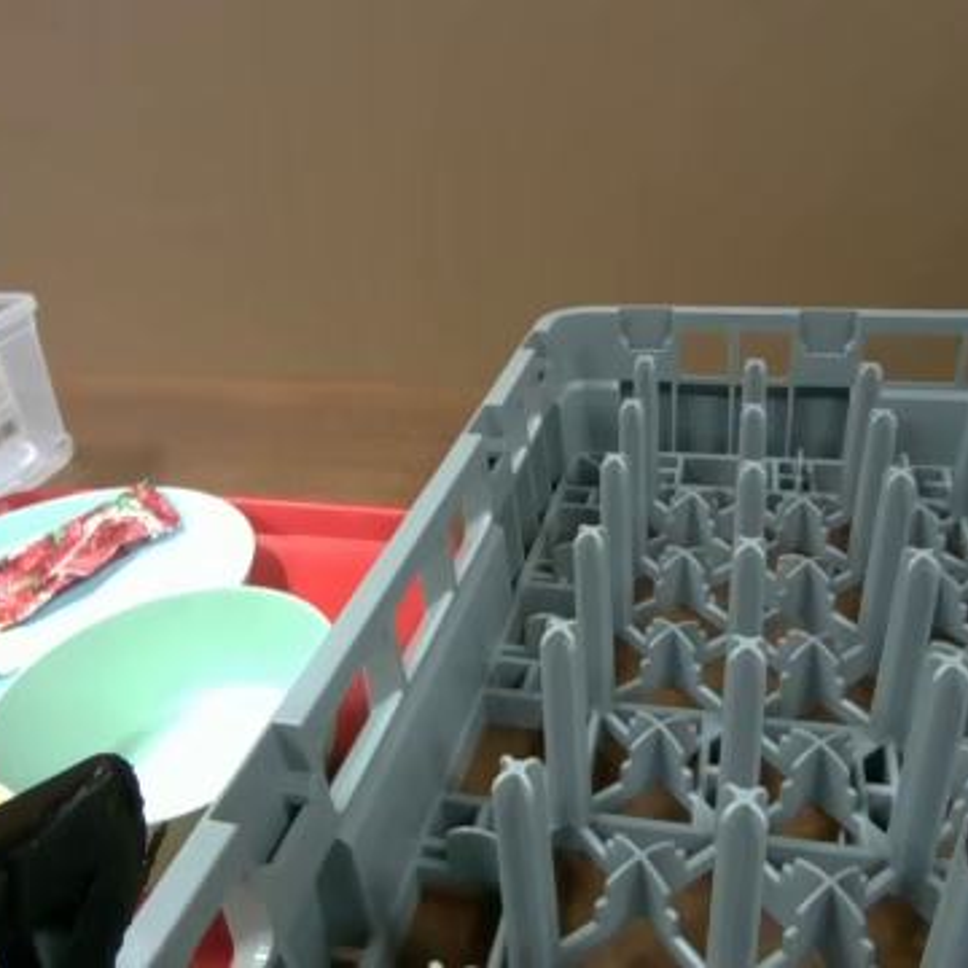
To look directly at the red wrapper, should a person sharing the camera's viewpoint turn left or right? Left.
Does the red wrapper fall inside the right half of the frame? No.
